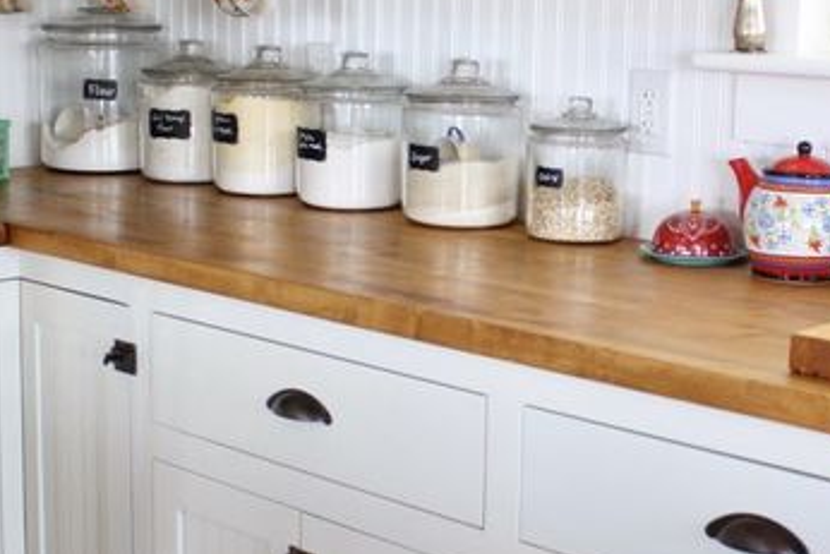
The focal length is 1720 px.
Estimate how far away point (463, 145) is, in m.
2.568
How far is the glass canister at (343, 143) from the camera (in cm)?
268.8
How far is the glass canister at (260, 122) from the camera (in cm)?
281.8
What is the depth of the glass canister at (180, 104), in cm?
294.1
